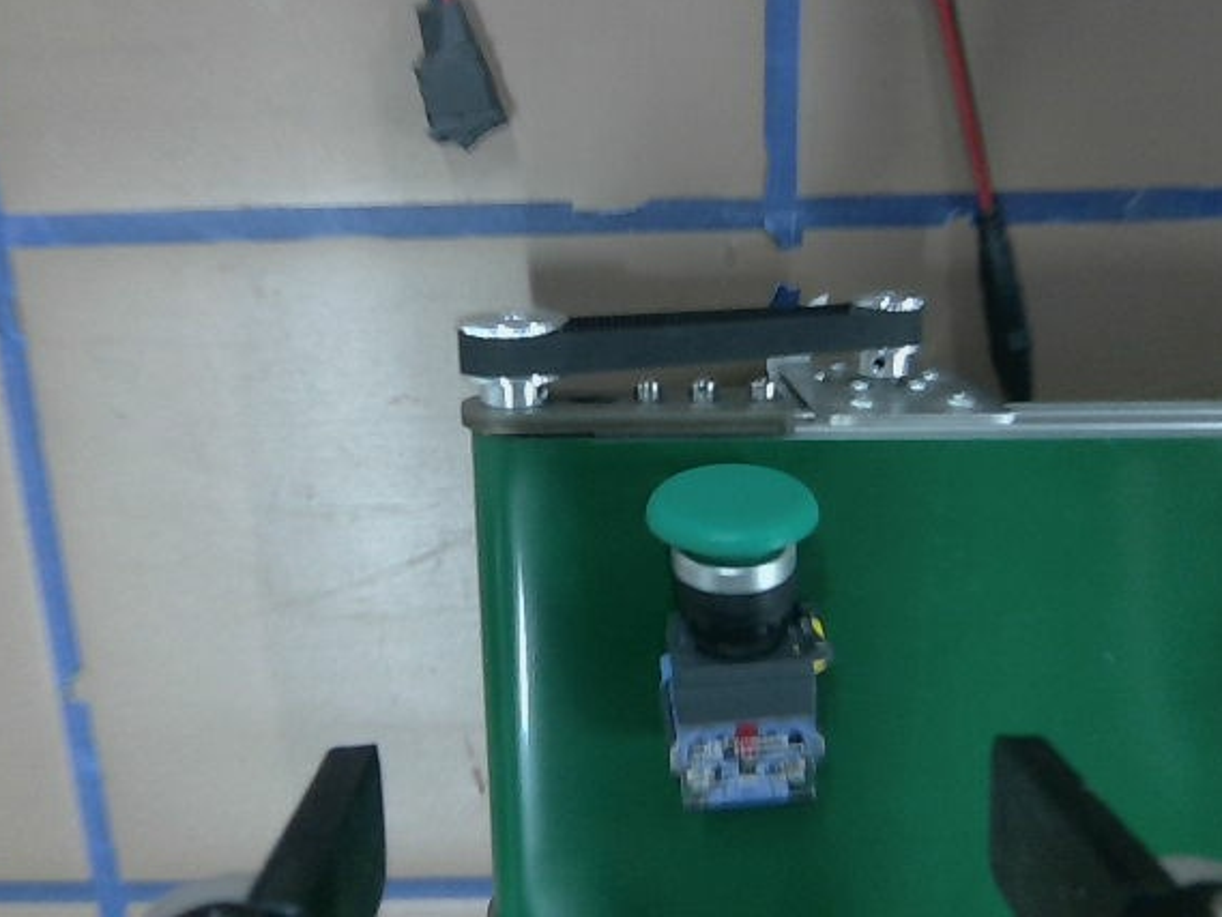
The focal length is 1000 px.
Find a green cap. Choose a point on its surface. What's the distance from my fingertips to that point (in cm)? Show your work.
Where the fingertips would meet: at (677, 762), depth ≈ 16.0 cm
Green cap: at (731, 514), depth ≈ 23.4 cm
Ahead = object depth − fingertip depth = 23.4 − 16.0 = 7.4 cm
Right of the fingertips ≈ 1.8 cm
Down from the fingertips ≈ -3.2 cm
Straight-line distance = √(ahead² + right² + down²) = √(7.4² + 1.8² + (-3.2)²) = 8.3 cm
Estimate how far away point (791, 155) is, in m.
0.296
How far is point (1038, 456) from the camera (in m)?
0.244
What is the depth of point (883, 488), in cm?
24.6
